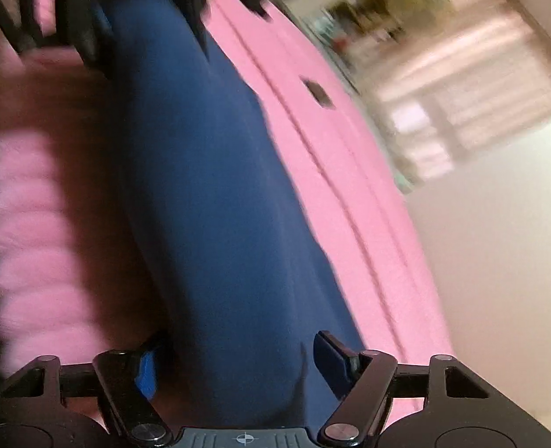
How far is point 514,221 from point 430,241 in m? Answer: 0.405 metres.
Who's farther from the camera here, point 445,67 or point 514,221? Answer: Point 445,67.
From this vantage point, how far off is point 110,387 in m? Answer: 0.063 metres.
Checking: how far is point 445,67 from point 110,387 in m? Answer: 2.357 metres.
